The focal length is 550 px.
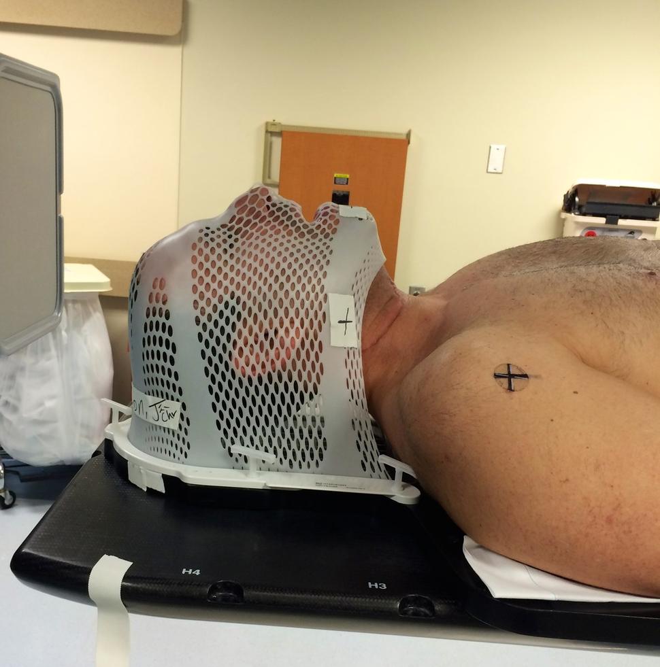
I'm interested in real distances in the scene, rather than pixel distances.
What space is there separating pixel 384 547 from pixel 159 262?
443 millimetres

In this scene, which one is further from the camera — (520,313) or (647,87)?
(647,87)

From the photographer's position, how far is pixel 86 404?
168cm

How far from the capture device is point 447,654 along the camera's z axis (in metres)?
1.17

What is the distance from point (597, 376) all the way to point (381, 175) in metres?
1.60

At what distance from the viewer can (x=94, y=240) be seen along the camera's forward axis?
7.00 ft

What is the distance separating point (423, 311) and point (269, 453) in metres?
0.35

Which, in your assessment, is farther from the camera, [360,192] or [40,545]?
[360,192]

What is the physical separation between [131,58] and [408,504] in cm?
196

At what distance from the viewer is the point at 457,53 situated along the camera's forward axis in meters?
1.98

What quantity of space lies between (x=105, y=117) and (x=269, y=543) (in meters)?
1.91

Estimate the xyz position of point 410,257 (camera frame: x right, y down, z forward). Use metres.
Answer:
(0.32, -0.30, 2.16)

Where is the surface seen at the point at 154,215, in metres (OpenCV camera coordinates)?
(-0.68, -0.46, 2.11)

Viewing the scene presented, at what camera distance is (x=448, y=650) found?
1.18 meters

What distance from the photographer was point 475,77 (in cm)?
200

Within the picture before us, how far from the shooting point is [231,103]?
202 centimetres

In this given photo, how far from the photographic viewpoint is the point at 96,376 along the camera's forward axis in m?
1.70

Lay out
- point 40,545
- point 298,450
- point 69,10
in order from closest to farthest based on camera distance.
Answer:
1. point 40,545
2. point 298,450
3. point 69,10

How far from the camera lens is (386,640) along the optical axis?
121 cm

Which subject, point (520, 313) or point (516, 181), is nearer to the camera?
point (520, 313)

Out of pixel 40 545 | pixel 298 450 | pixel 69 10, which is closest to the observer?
pixel 40 545

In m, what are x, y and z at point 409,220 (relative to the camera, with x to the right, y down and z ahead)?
(0.31, -0.44, 2.12)

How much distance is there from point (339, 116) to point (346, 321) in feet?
5.08
